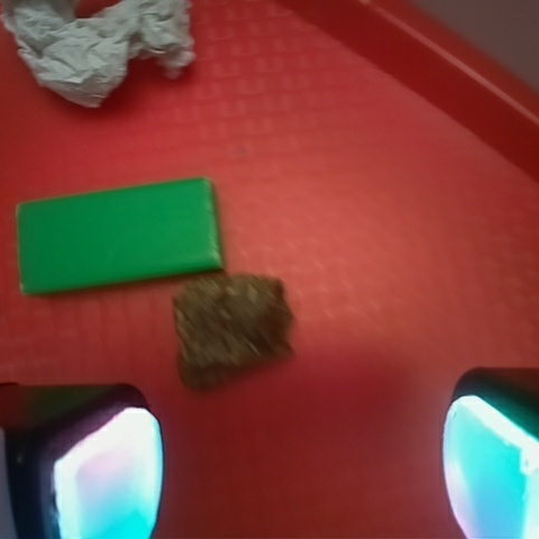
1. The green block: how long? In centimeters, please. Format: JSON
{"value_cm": 6.3}
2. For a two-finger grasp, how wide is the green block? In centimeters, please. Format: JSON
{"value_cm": 3.0}
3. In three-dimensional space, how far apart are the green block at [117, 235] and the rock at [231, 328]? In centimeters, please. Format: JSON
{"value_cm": 4.8}
